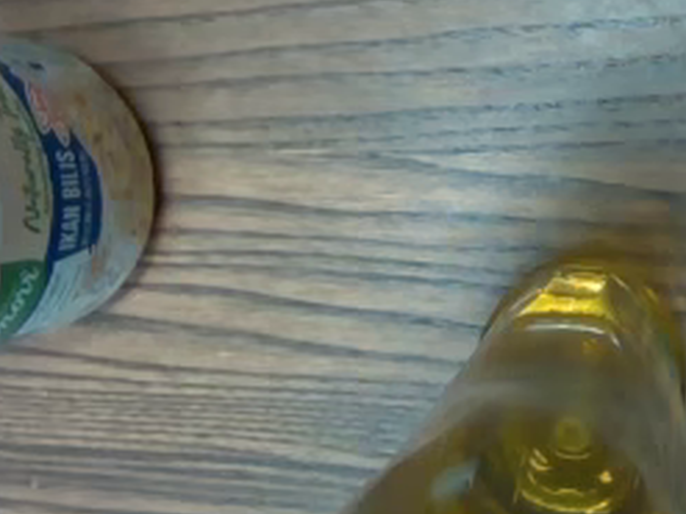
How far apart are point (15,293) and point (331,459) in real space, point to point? 79 mm
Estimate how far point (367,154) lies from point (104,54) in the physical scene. 66 mm
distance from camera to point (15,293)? 179 mm
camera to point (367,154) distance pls 204 mm
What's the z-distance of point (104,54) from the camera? 221 mm
